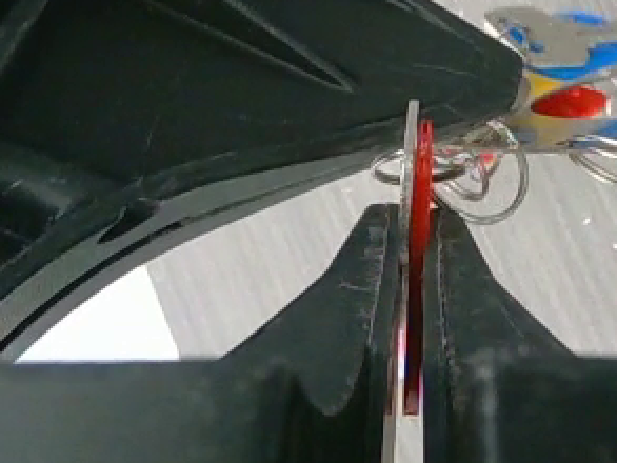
| measured depth of the spot at pixel <100, 264> | 5 inches |
| measured depth of the spot at pixel <230, 200> | 5 inches |
| depth to the spot at pixel <333, 240> | 22 inches |
